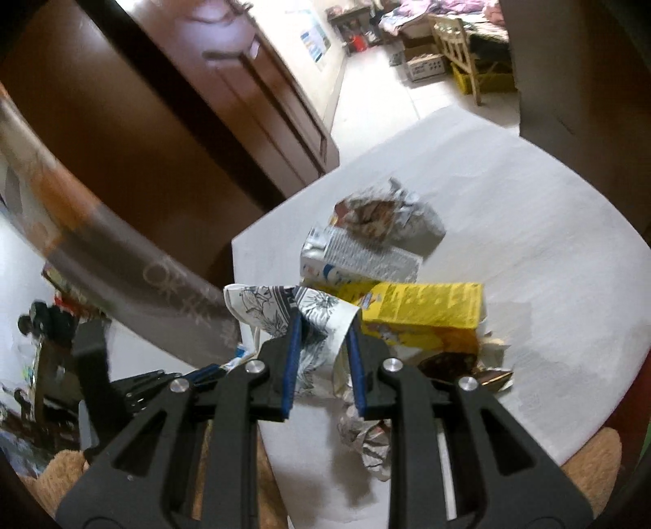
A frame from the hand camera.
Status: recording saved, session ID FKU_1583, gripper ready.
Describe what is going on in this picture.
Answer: A black gripper with blue-edged jaws reaches over a white-covered table, where crumpled packaging, small boxes and a patterned paper item are piled together. Around the table are brown wooden panels and a draped cloth, and a wooden chair stands in a bright area further back.
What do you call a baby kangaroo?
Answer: A baby kangaroo is called a joey.
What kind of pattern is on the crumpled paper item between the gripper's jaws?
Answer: It has dark, line-drawn leafy or floral artwork on a white background.
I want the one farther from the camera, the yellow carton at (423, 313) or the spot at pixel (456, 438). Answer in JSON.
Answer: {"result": "yellow carton at (423, 313)"}
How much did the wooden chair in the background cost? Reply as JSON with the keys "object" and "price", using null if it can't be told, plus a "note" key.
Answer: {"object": "wooden chair", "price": null, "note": "The photo doesn't show what the chair cost."}
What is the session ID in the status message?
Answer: The session ID is FKU_1583.
